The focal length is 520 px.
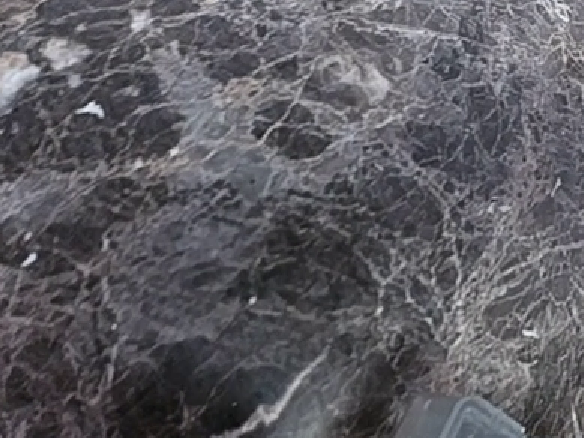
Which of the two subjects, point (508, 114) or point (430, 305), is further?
point (508, 114)

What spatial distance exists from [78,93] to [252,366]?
73mm

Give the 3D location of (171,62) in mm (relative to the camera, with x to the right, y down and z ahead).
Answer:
(-29, -37, 116)

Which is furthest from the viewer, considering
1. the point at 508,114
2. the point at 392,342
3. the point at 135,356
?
the point at 508,114

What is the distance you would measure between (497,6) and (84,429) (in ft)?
0.58

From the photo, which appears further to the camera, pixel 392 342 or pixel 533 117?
pixel 533 117

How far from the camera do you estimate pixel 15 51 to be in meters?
0.10

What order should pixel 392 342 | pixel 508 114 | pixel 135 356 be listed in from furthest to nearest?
pixel 508 114 > pixel 392 342 > pixel 135 356

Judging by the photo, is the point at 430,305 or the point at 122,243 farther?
the point at 430,305

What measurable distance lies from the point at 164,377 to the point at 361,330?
4.9 centimetres

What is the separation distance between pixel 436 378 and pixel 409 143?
6.4 cm

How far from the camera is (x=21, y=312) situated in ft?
0.32

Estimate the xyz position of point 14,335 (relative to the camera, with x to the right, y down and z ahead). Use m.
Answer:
(-0.059, 0.024, 0.096)

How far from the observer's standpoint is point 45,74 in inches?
4.15

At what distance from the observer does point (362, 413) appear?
0.396 feet

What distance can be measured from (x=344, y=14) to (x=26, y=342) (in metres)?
0.12

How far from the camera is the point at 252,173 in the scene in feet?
0.39

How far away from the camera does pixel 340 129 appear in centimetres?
12.9

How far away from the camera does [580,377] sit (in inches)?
5.89

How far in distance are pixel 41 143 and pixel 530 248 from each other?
13.8cm

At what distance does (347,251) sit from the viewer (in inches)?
4.94

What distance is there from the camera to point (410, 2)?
145mm

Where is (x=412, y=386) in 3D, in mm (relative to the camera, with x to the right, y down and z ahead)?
(31, 43, 126)
